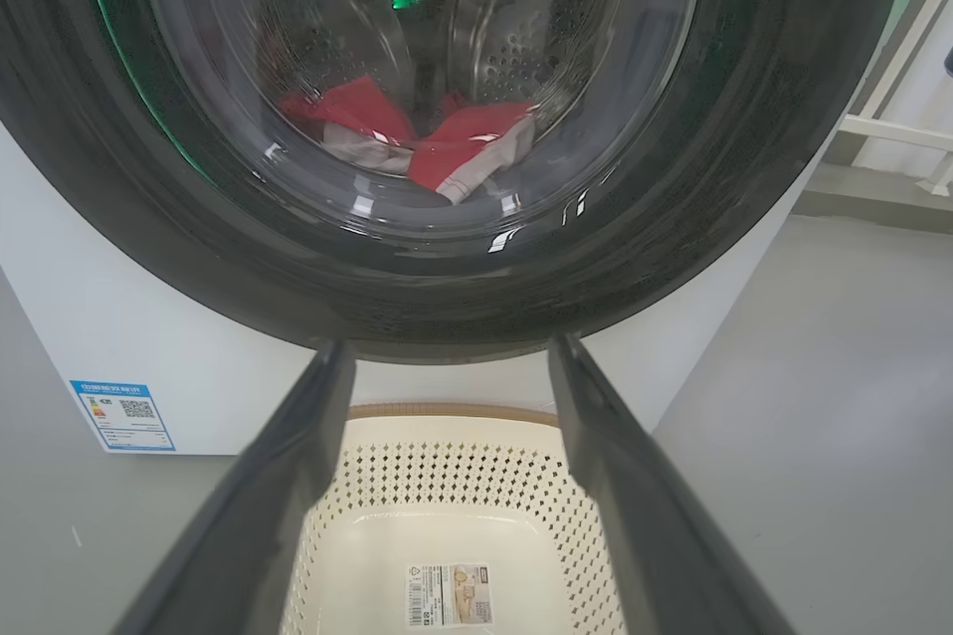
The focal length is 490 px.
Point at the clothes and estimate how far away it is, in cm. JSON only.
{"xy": [439, 141], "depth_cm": 41.7}
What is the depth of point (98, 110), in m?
0.273
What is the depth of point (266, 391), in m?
0.466
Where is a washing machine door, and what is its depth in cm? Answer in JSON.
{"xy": [388, 306], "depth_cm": 36.1}
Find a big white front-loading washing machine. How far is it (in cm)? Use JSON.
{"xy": [129, 317], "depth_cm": 40.0}
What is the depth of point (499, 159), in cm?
40.2
